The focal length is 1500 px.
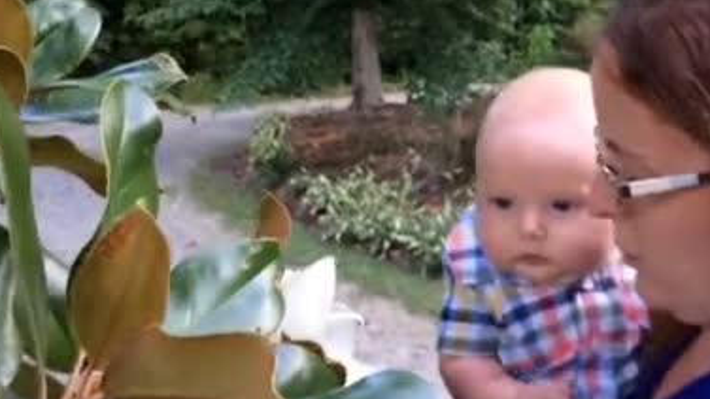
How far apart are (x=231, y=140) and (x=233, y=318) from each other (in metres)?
12.1

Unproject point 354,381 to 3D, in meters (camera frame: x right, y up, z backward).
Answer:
(0.00, -0.14, -1.17)

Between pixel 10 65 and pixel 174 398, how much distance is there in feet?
0.94

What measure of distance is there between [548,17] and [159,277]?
10758mm

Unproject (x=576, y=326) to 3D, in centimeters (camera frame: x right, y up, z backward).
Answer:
(29, -16, -193)

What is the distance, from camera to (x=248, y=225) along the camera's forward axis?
9656mm

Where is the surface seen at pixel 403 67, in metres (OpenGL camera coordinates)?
(0.38, 1.03, -11.73)

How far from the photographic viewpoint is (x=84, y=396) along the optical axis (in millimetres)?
903

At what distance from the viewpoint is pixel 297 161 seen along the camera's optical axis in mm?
11044

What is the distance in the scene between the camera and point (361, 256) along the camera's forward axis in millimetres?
9023

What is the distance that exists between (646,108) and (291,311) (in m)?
0.37

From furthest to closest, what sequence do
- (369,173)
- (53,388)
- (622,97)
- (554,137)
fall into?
(369,173), (554,137), (622,97), (53,388)

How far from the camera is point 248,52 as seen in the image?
11.2 meters

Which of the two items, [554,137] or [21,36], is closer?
[21,36]

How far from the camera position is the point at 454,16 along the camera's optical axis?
1102 cm

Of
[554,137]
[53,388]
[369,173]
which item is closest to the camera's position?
[53,388]

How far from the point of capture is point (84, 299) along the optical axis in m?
0.88

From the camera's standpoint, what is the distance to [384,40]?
11404 mm

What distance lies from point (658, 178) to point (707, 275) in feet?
0.31

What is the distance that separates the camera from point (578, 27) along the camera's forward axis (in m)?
2.00

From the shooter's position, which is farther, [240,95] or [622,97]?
[240,95]

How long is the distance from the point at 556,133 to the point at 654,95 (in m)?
0.57

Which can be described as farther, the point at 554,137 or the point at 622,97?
the point at 554,137
